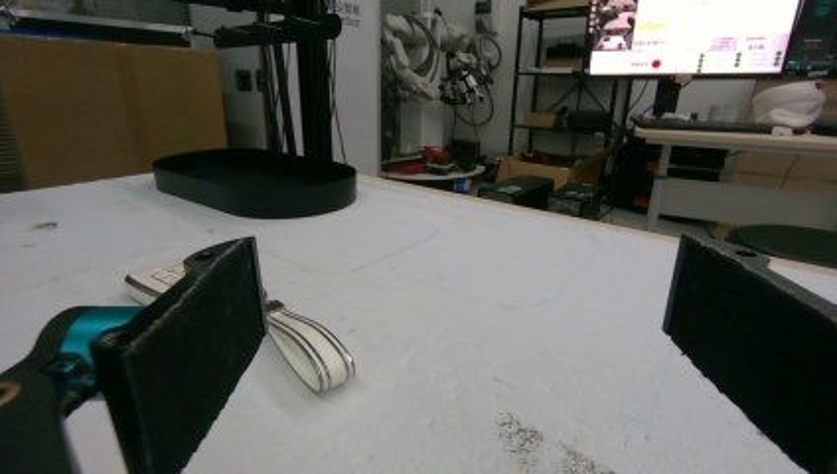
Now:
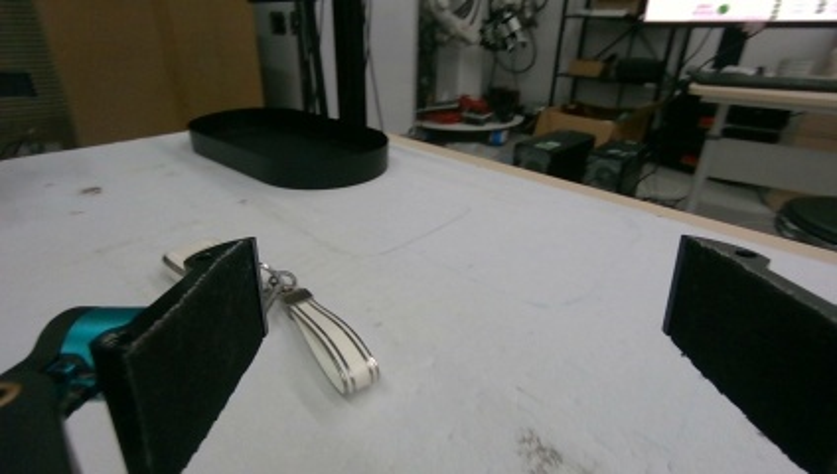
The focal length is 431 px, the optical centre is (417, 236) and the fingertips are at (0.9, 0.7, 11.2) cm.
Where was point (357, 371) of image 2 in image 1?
[333, 367]
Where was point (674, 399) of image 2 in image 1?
[645, 380]
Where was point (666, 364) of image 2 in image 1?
[634, 351]
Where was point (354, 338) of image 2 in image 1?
[330, 338]
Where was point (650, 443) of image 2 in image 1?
[626, 418]
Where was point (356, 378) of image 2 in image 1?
[332, 374]
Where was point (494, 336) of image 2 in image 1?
[468, 335]
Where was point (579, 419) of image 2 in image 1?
[556, 402]
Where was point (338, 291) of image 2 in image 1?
[310, 303]
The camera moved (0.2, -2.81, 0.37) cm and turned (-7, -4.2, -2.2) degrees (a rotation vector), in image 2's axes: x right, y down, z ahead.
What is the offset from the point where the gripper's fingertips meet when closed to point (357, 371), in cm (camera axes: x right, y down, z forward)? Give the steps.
Match in image 1: (333, 367)
Lens distortion: small
With the camera's turn undone = (333, 367) rotated by (7, 4.2, 2.2) degrees = (364, 308)
Parallax in y = 308 - 371 = -63 px
Pixels from centre = 308 - 236 = 72 px
Depth = (focal length * move down - pixels from centre * move ahead) / parallax = (431 * (-2.81) - 72 * 0.37) / (-63) = (-1211.11 - 26.64) / (-63) = -1237.75 / (-63) = 19.6 cm
Right of the camera = (x - centre x) * depth / focal length = (357 - 417) * 19.6 / 431 = -2.7 cm
Down from the camera = (y - centre y) * depth / focal length = (371 - 236) * 19.6 / 431 = 6.1 cm
From the fingertips = (right, down, depth) - fingertips = (-2.7, 6.1, 19.6) - (0.9, 0.7, 11.2) = (-3.6, 5.4, 8.4) cm
Is that point where the fingertips would close? no
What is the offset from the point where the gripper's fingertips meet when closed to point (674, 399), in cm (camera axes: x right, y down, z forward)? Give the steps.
Match in image 1: (645, 380)
Lens distortion: small
With the camera's turn undone = (645, 380) rotated by (7, 4.2, 2.2) degrees = (673, 337)
Parallax in y = 337 - 399 = -62 px
Pixels from centre = 337 - 236 = 101 px
Depth = (focal length * move down - pixels from centre * move ahead) / parallax = (431 * (-2.81) - 101 * 0.37) / (-62) = (-1211.11 - 37.37) / (-62) = -1248.48 / (-62) = 20.1 cm
Right of the camera ~ 12.0 cm
Down from the camera ~ 7.8 cm
From the fingertips = (right, down, depth) - fingertips = (12.0, 7.8, 20.1) - (0.9, 0.7, 11.2) = (11.1, 7.1, 8.9) cm
Is that point where the fingertips would close? no
